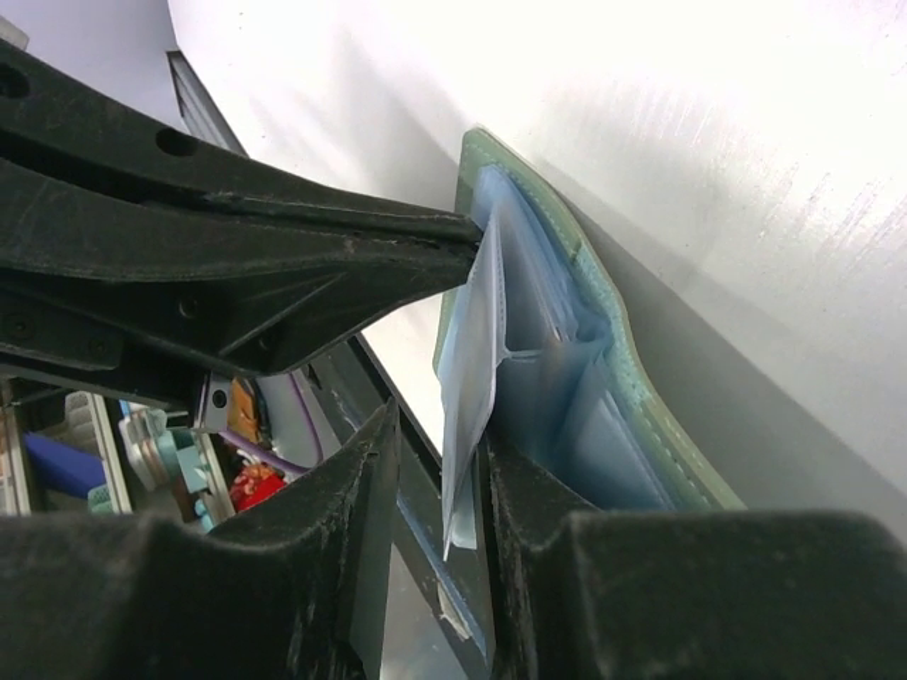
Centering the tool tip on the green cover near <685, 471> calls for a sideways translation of 2 in right.
